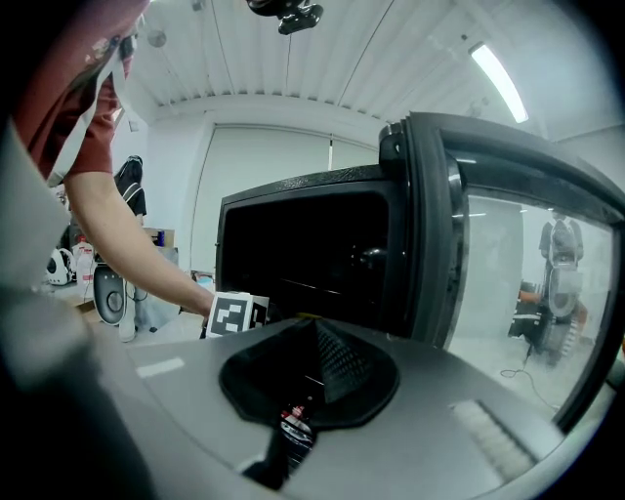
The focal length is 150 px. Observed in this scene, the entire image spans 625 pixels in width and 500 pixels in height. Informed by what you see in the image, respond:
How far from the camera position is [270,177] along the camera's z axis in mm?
1766

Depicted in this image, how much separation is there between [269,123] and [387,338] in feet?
8.313

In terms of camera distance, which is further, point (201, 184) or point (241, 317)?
point (201, 184)

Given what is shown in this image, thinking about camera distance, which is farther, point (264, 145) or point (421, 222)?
point (264, 145)

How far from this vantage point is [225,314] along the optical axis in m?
0.179

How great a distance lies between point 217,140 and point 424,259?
2585mm

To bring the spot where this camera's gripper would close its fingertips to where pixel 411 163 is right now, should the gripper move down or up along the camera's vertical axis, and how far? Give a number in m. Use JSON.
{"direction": "up", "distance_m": 0.101}

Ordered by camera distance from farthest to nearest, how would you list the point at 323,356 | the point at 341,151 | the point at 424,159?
1. the point at 341,151
2. the point at 323,356
3. the point at 424,159

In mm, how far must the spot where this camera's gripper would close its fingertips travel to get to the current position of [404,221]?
116

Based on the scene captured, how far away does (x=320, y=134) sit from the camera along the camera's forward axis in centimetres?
189.3

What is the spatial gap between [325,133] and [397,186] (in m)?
2.432

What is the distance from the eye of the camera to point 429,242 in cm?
6.2

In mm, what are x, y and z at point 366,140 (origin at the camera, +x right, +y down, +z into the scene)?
(825, -1685, 1962)

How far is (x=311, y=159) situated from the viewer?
1870 mm

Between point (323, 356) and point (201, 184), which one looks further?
point (201, 184)

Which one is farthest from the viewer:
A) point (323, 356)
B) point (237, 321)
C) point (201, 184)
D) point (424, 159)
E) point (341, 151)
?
point (341, 151)

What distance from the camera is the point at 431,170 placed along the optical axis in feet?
0.200

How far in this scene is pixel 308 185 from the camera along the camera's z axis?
0.584 feet

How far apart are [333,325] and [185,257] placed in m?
2.119

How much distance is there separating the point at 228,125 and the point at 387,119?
2.411 metres

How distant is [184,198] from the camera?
1391mm

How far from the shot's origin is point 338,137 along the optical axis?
1.950 meters

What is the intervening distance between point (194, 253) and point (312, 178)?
2076 mm

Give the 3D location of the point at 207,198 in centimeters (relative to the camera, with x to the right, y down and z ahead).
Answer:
(-137.4, -61.4, 160.0)

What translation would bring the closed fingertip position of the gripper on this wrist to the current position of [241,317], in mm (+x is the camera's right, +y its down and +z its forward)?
(-92, 45, 71)

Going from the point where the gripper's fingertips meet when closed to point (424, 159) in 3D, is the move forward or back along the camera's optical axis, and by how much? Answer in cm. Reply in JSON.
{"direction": "back", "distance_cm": 4.4}

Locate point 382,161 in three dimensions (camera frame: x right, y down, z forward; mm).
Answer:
(68, -85, 128)
